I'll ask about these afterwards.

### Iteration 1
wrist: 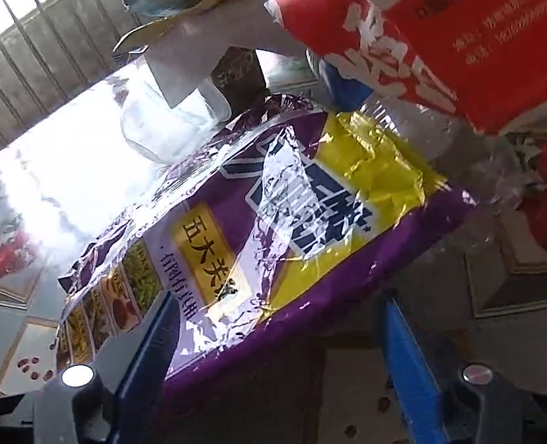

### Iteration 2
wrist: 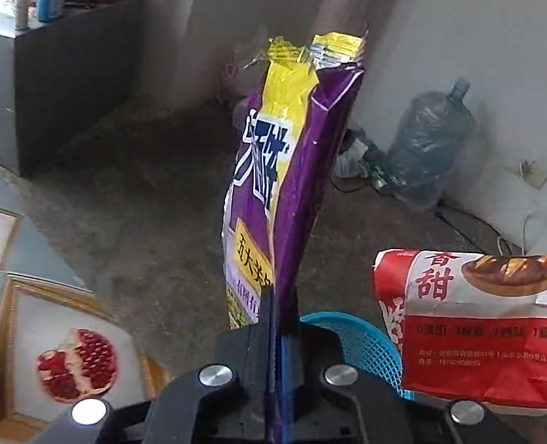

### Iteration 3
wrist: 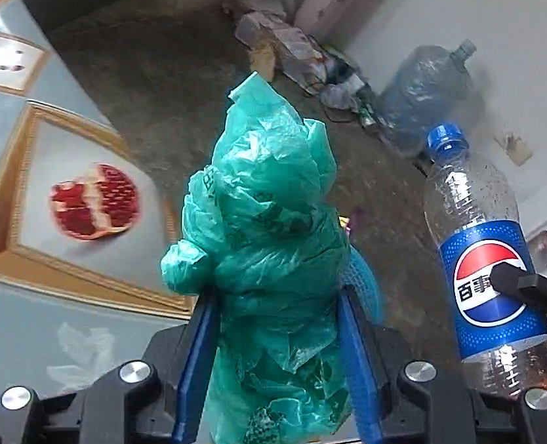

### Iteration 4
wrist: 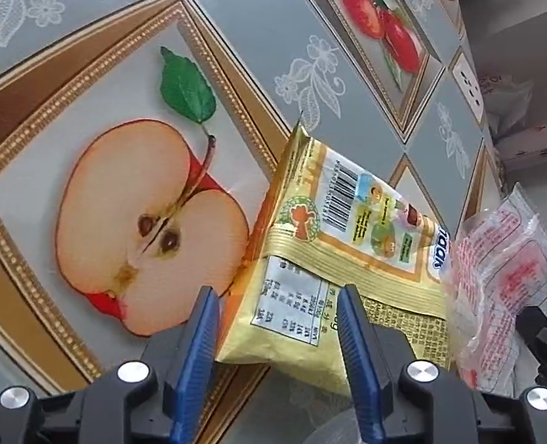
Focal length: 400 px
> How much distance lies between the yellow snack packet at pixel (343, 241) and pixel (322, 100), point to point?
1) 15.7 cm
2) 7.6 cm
2
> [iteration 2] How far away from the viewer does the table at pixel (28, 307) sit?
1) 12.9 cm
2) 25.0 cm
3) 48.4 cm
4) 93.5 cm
2
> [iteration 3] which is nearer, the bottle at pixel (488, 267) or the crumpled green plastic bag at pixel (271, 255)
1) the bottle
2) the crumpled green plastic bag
2
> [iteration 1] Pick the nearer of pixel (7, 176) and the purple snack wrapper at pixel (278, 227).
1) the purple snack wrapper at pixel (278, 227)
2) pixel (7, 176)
1
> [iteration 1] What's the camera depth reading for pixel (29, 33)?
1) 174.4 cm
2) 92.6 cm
1
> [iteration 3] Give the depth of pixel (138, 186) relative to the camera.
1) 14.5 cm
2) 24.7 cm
2
